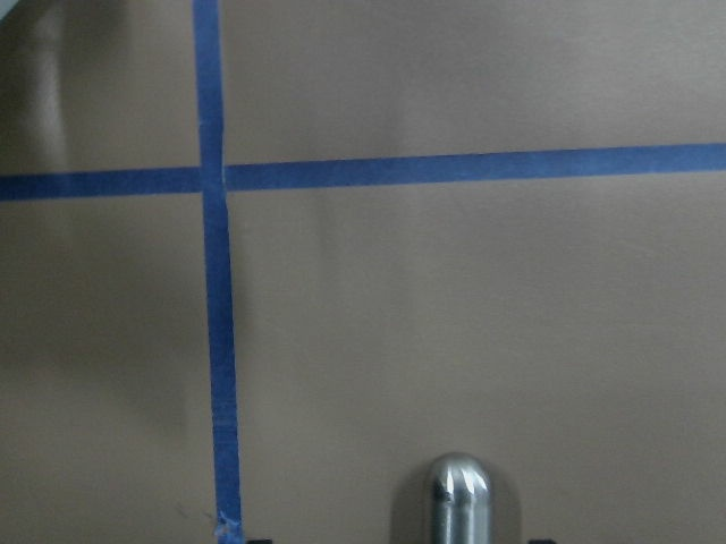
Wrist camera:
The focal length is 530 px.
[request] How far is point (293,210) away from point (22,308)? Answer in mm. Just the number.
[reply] 113
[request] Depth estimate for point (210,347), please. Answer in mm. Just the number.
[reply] 201
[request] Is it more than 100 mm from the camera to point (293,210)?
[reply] Yes
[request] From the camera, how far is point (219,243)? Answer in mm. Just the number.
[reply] 199
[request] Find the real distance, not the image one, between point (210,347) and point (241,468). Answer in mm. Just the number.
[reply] 48
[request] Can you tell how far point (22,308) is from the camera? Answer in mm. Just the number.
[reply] 205
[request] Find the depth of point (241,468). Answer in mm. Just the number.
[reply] 202
